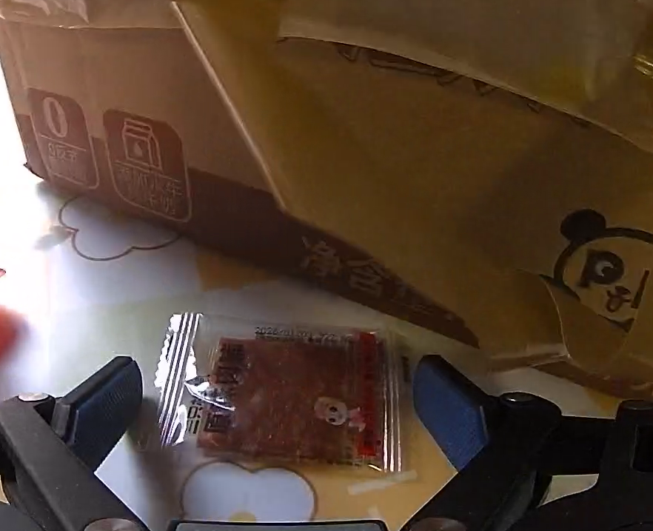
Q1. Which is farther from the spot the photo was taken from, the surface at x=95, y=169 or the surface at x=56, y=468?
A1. The surface at x=95, y=169.

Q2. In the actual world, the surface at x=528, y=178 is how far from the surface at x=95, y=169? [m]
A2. 0.161 meters.

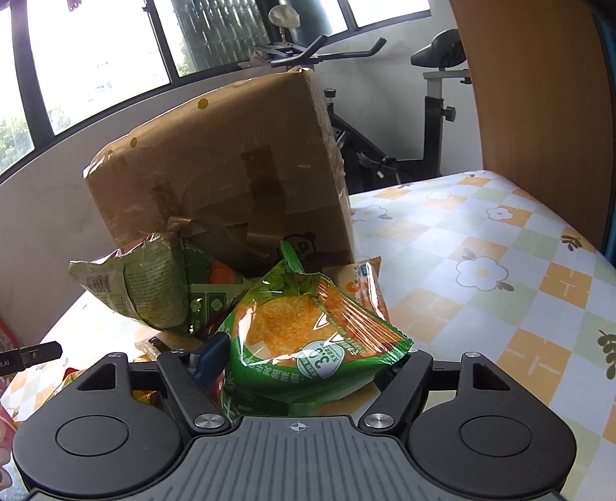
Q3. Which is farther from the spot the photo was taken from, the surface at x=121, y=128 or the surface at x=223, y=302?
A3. The surface at x=121, y=128.

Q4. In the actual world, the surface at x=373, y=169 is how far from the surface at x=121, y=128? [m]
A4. 1.114 meters.

